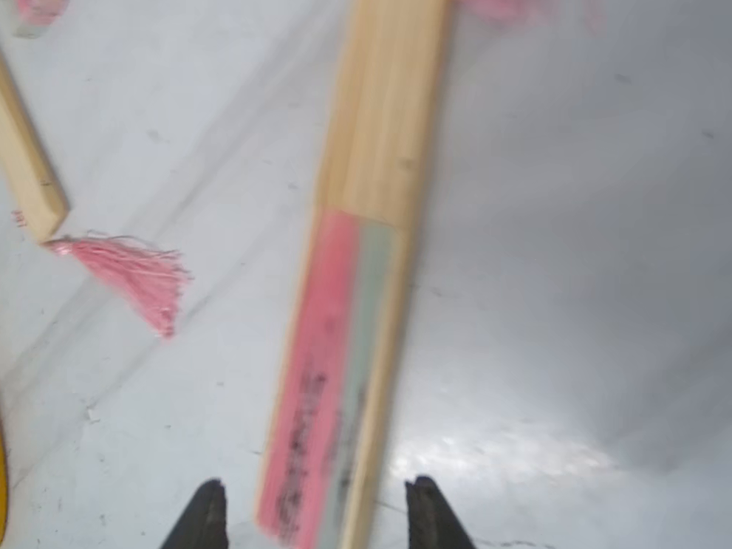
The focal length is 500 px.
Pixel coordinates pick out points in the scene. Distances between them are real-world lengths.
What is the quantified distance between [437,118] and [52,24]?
0.178m

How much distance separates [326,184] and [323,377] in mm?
55

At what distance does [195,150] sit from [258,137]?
0.029 meters

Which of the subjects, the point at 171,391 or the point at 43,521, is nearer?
the point at 171,391

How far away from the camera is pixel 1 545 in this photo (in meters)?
0.286

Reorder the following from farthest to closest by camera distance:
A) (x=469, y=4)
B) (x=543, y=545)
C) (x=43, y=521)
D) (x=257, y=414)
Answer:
(x=43, y=521) > (x=257, y=414) > (x=543, y=545) > (x=469, y=4)

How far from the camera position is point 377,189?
5.36 inches

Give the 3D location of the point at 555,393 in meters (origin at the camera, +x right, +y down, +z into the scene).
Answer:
(0.047, 0.027, 0.135)

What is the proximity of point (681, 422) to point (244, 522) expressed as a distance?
0.482 ft

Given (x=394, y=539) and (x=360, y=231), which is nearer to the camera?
(x=360, y=231)

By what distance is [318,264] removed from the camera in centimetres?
15.0

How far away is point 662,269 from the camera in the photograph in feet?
0.392

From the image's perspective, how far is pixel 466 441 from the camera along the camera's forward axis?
0.486ft

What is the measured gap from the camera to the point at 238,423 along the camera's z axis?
18.6cm

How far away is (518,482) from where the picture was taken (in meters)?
0.144

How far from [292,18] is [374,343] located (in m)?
0.096

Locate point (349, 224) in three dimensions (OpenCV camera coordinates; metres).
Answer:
(-0.005, -0.014, 0.142)

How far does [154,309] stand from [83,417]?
7.7cm

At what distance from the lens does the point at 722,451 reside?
0.122m

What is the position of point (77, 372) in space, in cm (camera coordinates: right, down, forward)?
(-13.6, 4.2, 22.6)

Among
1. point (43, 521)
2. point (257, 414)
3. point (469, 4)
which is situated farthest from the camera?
point (43, 521)

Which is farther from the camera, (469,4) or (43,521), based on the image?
(43,521)

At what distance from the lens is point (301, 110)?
0.152m
